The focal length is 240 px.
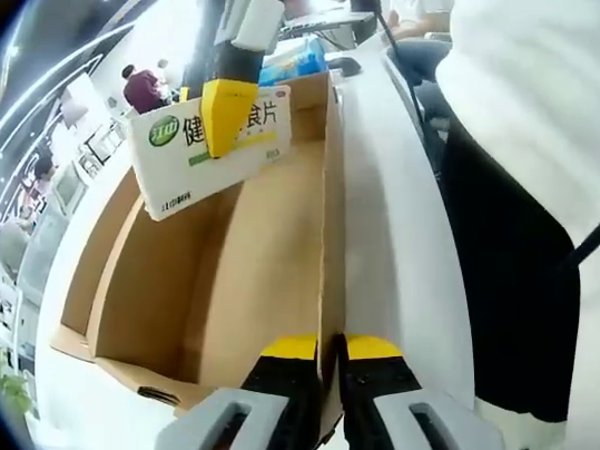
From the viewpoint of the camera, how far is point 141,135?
0.10 metres

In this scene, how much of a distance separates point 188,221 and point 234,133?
130 mm

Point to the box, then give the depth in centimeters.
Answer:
(236, 283), 20.2 centimeters

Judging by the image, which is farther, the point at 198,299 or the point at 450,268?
the point at 198,299

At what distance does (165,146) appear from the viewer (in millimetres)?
110

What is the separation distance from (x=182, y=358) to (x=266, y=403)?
0.17 metres

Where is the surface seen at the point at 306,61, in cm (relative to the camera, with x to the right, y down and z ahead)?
(0.2, -18.1, 21.7)

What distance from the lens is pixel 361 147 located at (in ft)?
0.86

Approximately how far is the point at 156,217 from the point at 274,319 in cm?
11.3

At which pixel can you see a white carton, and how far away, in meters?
[205, 157], 0.131 meters

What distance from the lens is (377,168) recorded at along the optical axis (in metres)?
0.24

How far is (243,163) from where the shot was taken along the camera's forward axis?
0.15 metres

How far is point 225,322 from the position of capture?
0.18 metres

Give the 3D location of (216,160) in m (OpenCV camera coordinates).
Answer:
(-0.053, -0.040, 0.138)

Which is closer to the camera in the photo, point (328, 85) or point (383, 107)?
point (328, 85)

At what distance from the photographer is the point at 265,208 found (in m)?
0.24

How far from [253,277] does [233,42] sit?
0.578 ft

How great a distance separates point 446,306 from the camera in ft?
0.46

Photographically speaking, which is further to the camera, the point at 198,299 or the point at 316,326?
the point at 198,299

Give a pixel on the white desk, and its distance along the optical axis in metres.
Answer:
(403, 250), 0.176 metres
